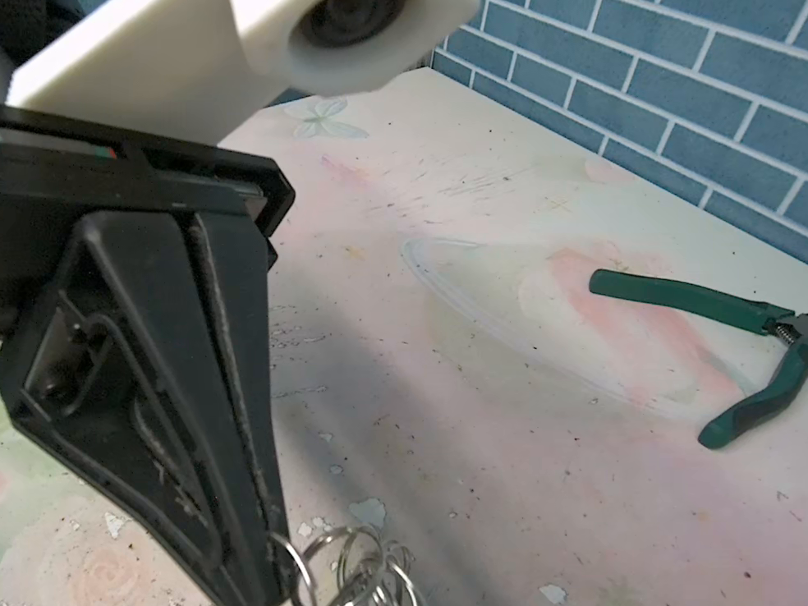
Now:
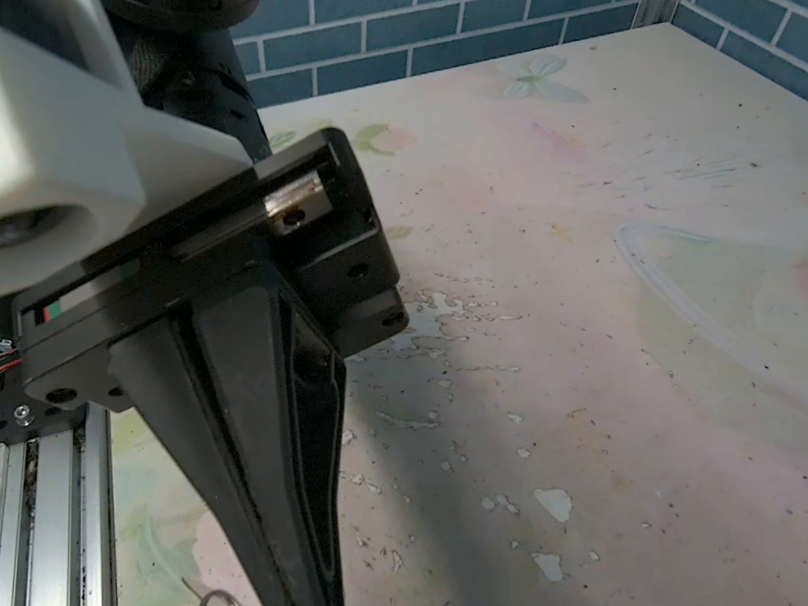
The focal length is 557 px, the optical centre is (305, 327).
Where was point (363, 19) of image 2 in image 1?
hidden
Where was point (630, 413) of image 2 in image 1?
[428, 410]
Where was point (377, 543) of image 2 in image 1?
[191, 600]
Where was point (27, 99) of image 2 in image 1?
moved
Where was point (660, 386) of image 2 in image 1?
[451, 380]
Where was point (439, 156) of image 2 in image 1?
hidden
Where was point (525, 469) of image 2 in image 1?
[337, 485]
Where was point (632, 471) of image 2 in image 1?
[435, 465]
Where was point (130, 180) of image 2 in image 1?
moved
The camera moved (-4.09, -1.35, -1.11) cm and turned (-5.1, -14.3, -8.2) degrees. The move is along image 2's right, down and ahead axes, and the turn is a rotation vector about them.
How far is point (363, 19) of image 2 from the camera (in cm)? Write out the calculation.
Match in image 1: hidden, so can't triangulate
Depth ≈ 65.2 cm
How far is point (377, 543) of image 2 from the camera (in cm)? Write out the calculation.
Match in image 1: (191, 600)
Lens distortion: small, but non-square pixels can throw off triangulation
Depth ≈ 31.2 cm
